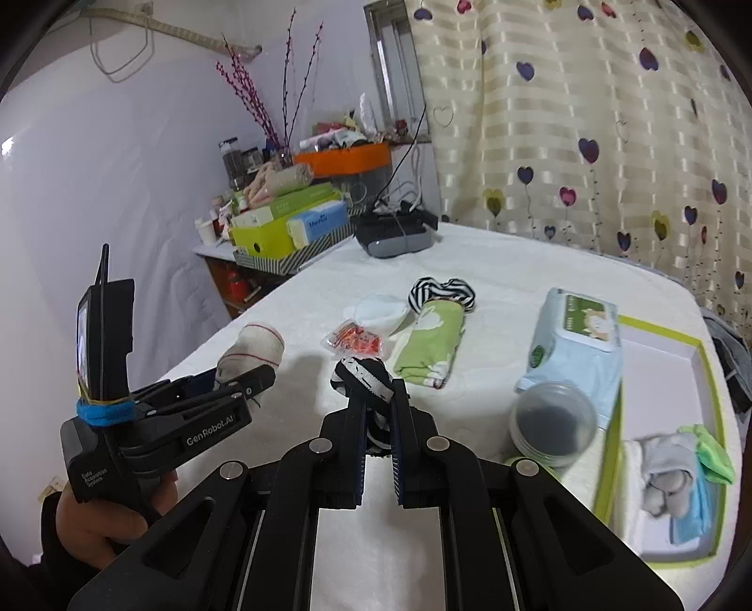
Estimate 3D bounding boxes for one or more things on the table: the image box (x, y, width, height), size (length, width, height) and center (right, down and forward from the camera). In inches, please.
green rolled towel: [395, 299, 69, 90]; [4.1, 2.0, 1.4]; [2.5, 1.6, 12.1] in

